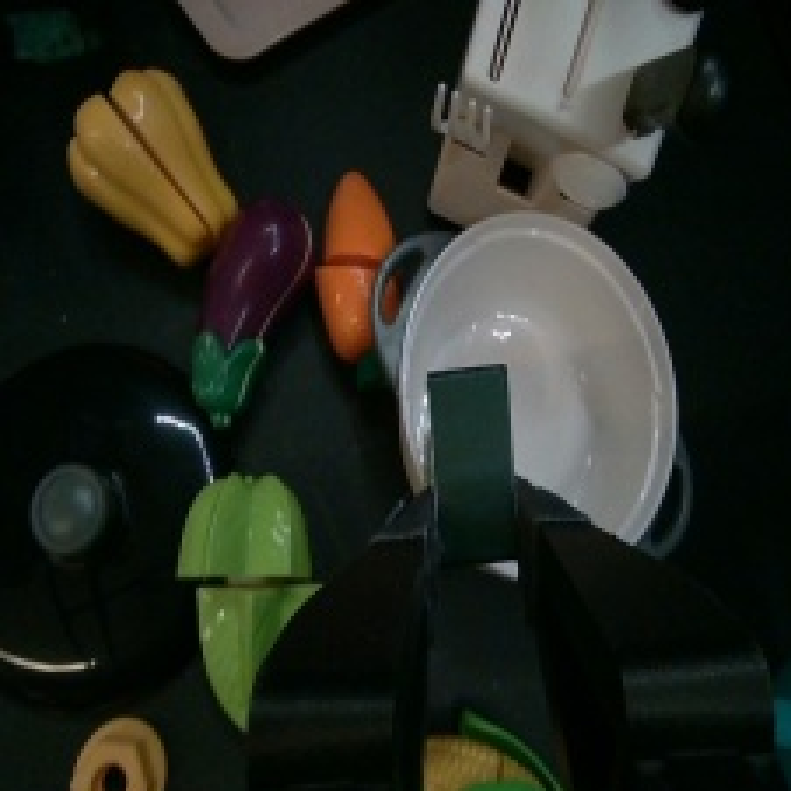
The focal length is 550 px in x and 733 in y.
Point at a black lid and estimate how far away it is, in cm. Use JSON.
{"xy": [71, 509], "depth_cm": 20.0}
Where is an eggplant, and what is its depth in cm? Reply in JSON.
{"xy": [253, 299], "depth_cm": 22.9}
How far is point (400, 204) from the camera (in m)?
0.280
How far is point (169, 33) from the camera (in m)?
0.272
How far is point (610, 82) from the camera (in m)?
0.184
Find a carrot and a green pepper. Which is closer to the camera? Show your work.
Carrot: at (351, 267), depth ≈ 24.4 cm
Green pepper: at (246, 579), depth ≈ 20.1 cm
Depths: 20.1 < 24.4
Answer: green pepper
